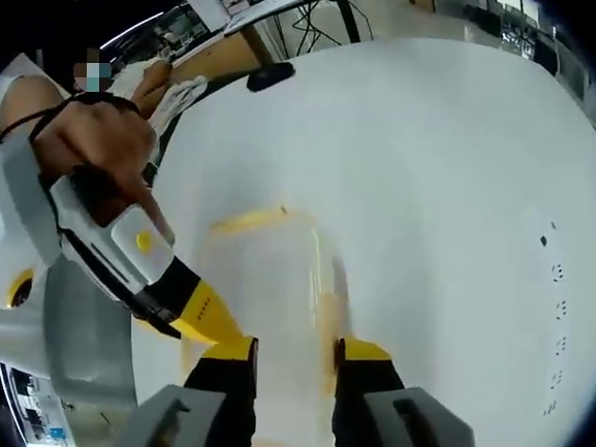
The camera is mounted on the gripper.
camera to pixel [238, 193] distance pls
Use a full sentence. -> The depth of pixel [238, 193] is 276 mm.
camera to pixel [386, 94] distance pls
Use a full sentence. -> The depth of pixel [386, 94] is 266 mm.
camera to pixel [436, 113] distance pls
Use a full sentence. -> The depth of pixel [436, 113] is 227 mm.
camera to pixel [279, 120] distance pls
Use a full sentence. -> The depth of pixel [279, 120] is 310 mm.
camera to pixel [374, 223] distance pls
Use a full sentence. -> The depth of pixel [374, 223] is 203 mm.
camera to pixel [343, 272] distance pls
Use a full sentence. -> The depth of pixel [343, 272] is 195 mm.
